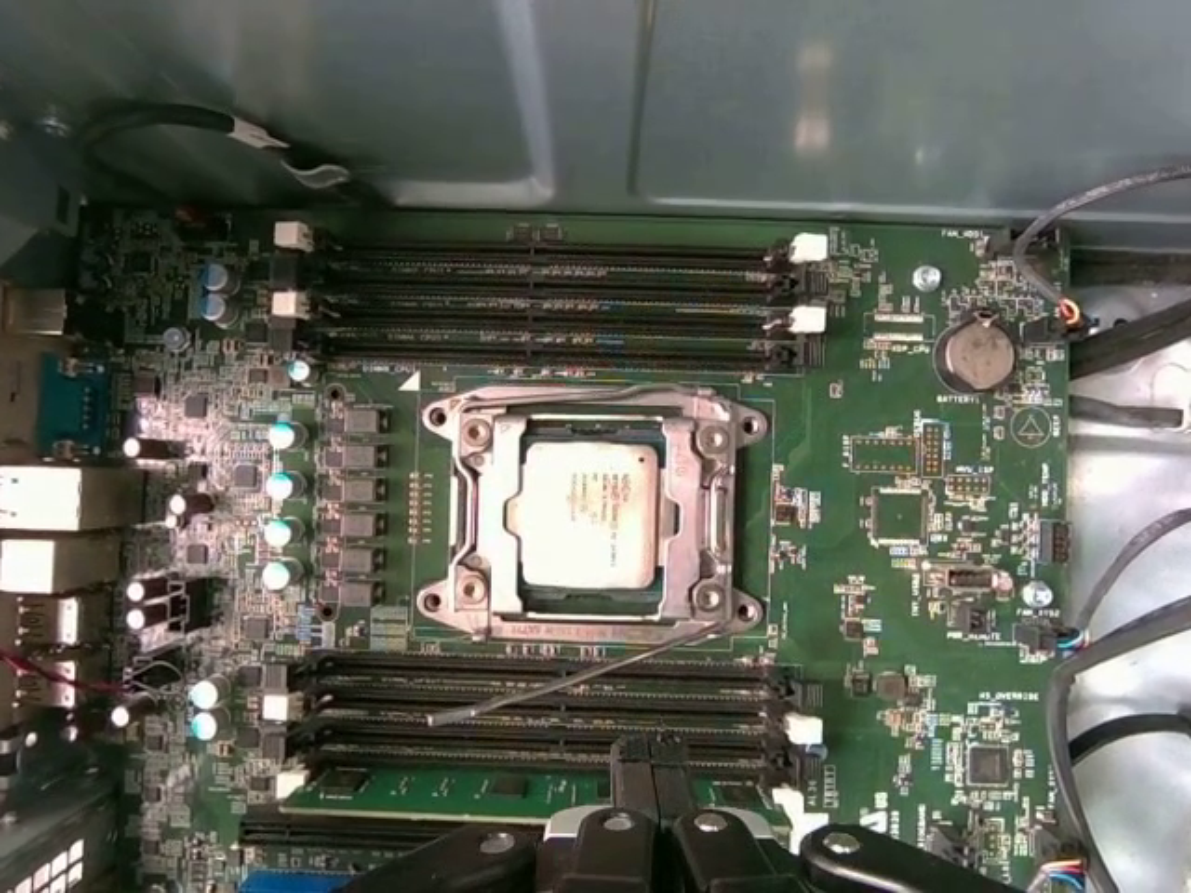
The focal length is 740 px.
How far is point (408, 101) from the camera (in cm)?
16.5
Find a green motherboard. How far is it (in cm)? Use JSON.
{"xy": [894, 614], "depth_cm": 22.0}
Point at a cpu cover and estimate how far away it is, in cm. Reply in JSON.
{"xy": [700, 514], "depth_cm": 21.5}
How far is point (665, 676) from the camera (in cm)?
21.6
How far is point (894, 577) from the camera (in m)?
0.221
